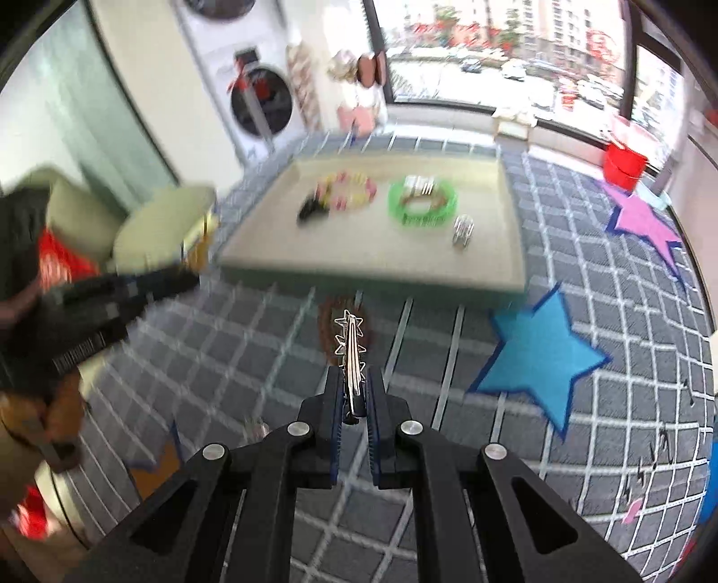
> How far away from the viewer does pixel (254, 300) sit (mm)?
Looks like 256 millimetres.
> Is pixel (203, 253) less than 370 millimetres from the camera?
Yes
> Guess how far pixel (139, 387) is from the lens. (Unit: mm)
Somewhere near 227 millimetres.
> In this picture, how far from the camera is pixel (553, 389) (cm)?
I'd say 15.6 centimetres.
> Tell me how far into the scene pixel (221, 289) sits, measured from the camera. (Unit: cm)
27.6 centimetres, roughly.
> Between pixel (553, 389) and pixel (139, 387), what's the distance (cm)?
38.8 centimetres or so.
